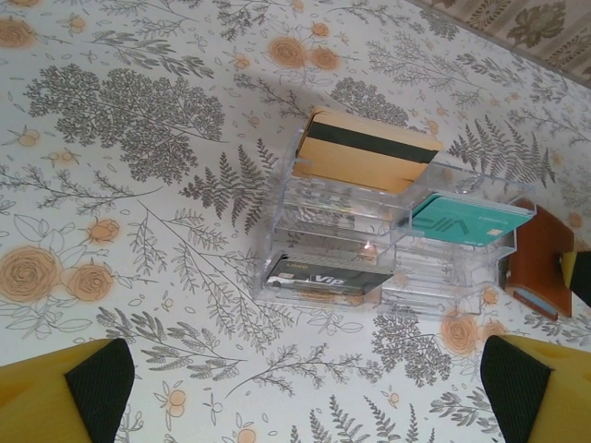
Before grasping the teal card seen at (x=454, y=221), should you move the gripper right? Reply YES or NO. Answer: YES.
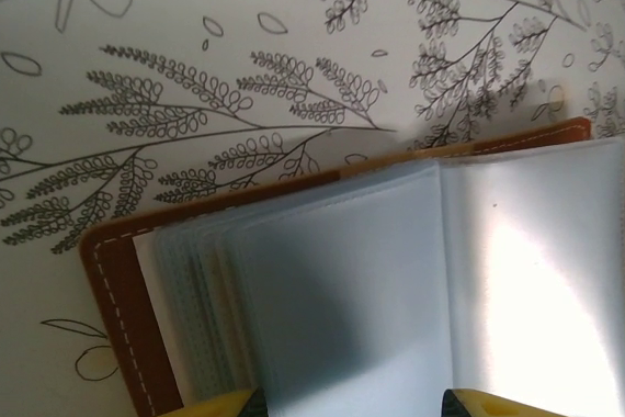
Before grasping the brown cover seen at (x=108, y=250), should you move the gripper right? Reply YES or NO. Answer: NO.
